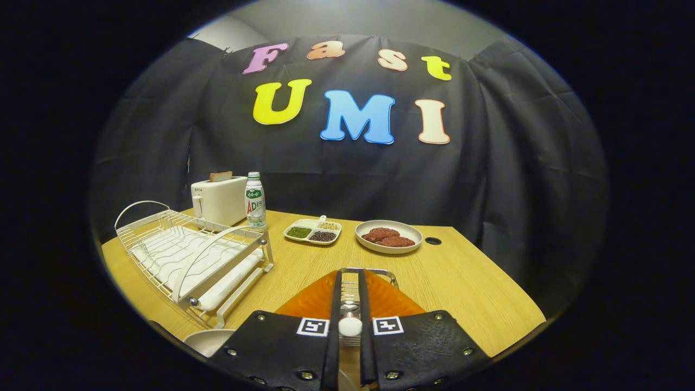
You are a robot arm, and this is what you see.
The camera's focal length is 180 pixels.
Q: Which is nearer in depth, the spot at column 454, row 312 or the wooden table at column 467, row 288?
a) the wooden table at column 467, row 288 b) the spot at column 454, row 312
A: b) the spot at column 454, row 312
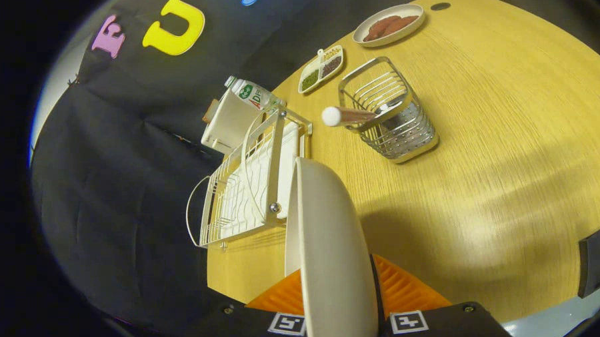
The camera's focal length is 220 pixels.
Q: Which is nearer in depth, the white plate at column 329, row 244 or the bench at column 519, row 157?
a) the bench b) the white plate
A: b) the white plate
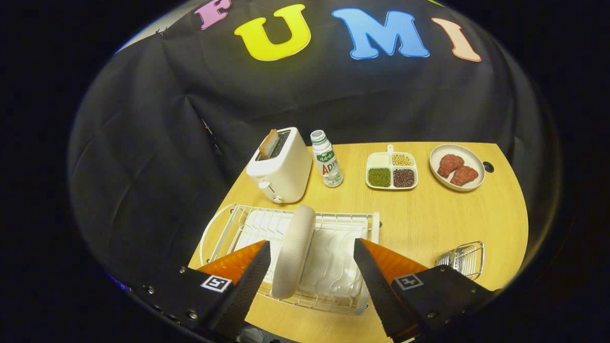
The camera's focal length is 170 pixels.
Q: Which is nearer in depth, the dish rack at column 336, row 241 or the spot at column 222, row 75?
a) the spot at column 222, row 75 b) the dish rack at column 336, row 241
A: b) the dish rack at column 336, row 241
